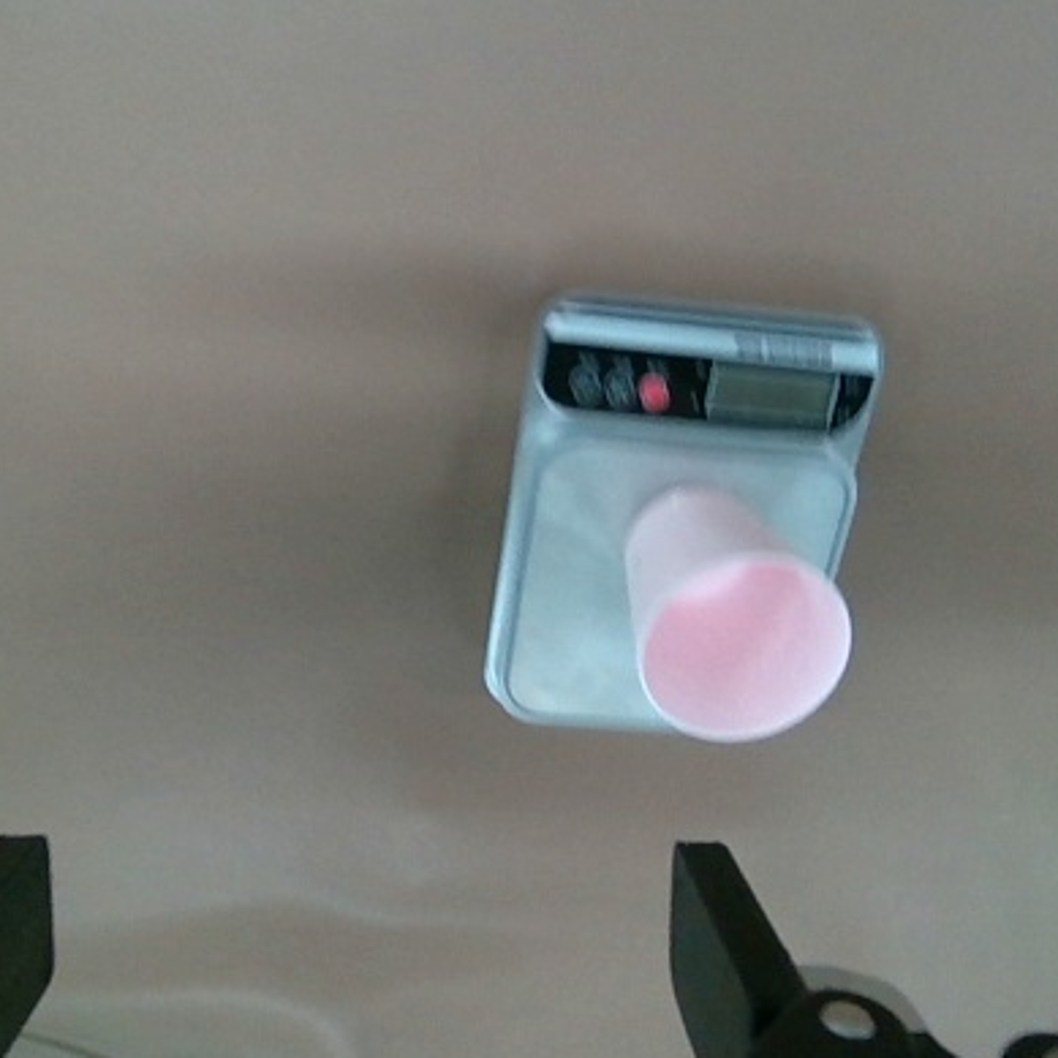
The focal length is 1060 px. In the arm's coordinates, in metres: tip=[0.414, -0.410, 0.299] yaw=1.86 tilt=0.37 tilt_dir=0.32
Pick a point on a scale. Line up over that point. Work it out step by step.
Scale: pixel (716, 406)
Spot straight below the gripper: (395, 284)
Offset right in the picture ≈ 0.134 m
Offset up in the picture ≈ -0.048 m
Picture right, in the arm's axes = (cos(yaw), sin(yaw)) = (cos(1.86), sin(1.86)) = (-0.285, 0.958)
Picture up, in the arm's axes = (-sin(yaw), cos(yaw)) = (-0.958, -0.285)
Move = offset right * picture right + offset up * picture up = 0.134 * (-0.285, 0.958) + (-0.048) * (-0.958, -0.285) = (0.008, 0.142) m
Goal = tip + move = (0.414, -0.410) + (0.008, 0.142) = (0.422, -0.268) m
Distance to move = sqrt(0.008^2 + 0.142^2) = 0.142 m
Lined up before moving (within 0.02 m)? 0.142 >= 0.02, so no
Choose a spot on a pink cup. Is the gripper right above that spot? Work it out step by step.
Pink cup: pixel (741, 629)
Spot straight below the gripper: (395, 284)
Offset right in the picture ≈ 0.124 m
Offset up in the picture ≈ -0.095 m
Picture right, in the arm's axes = (cos(yaw), sin(yaw)) = (cos(1.86), sin(1.86)) = (-0.285, 0.958)
Picture up, in the arm's axes = (-sin(yaw), cos(yaw)) = (-0.958, -0.285)
Move = offset right * picture right + offset up * picture up = 0.124 * (-0.285, 0.958) + (-0.095) * (-0.958, -0.285) = (0.056, 0.146) m
Goal = tip + move = (0.414, -0.410) + (0.056, 0.146) = (0.470, -0.264) m
Distance to move = sqrt(0.056^2 + 0.146^2) = 0.156 m
Lined up (within 0.02 m)? 0.156 >= 0.02, so no
